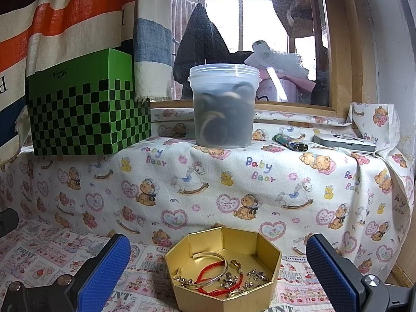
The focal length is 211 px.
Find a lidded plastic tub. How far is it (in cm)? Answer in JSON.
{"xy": [223, 104], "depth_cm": 24.6}
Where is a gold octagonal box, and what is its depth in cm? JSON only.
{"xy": [219, 308], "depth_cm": 15.7}
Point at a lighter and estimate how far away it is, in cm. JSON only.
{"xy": [291, 144], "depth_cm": 26.4}
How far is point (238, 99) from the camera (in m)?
0.245
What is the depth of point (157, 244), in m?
0.295
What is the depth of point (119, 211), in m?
0.285
